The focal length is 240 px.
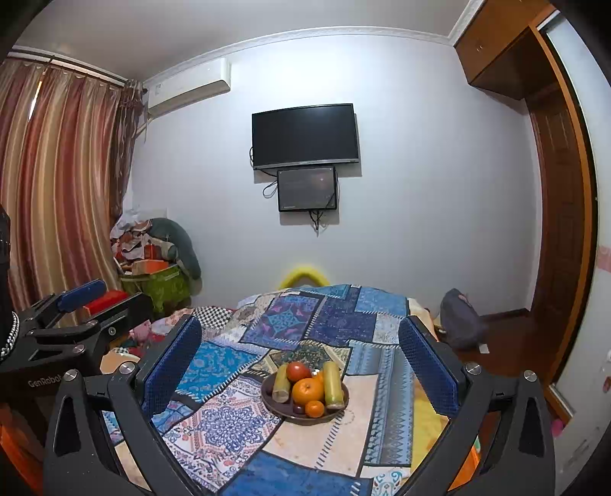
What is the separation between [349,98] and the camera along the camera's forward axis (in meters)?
1.400

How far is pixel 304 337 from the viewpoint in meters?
0.688

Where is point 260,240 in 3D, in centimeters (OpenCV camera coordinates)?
(-27.6, -8.8, 170.2)

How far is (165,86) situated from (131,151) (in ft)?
2.341

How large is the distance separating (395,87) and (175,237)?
6.636 feet

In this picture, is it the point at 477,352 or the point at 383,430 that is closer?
the point at 383,430

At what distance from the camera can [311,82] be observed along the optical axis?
141.9cm

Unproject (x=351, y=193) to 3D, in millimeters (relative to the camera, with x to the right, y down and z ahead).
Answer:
(356, -403, 1533)

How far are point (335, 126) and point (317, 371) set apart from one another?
4.719ft

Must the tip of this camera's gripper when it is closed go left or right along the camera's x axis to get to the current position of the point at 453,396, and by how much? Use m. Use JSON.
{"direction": "right", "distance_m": 0.051}

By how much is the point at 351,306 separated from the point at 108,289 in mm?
1778

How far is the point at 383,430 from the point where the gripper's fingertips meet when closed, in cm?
38.6

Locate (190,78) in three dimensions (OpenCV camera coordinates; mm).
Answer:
(-894, -1457, 1411)

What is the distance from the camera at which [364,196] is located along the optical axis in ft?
4.992

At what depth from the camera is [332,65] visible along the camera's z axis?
1.360 m

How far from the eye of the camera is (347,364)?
1.874 feet

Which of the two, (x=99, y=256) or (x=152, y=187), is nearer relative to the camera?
(x=99, y=256)

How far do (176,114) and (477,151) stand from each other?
250.5 cm

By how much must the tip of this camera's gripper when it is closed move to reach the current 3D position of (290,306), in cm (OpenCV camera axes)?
(-3.0, 15.8, 71.8)

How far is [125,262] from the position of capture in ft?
4.829

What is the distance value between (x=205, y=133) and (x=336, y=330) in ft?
5.727

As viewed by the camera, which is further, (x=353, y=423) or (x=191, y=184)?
(x=191, y=184)

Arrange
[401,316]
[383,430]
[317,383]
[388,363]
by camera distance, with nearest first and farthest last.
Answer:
[383,430]
[317,383]
[388,363]
[401,316]

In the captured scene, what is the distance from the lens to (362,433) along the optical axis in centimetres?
33.3

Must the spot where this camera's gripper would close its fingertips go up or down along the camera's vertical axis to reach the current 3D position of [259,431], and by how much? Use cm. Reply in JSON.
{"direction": "down", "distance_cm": 29.2}

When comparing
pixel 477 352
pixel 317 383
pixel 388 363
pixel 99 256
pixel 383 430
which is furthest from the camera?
pixel 99 256

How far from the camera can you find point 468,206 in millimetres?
1384
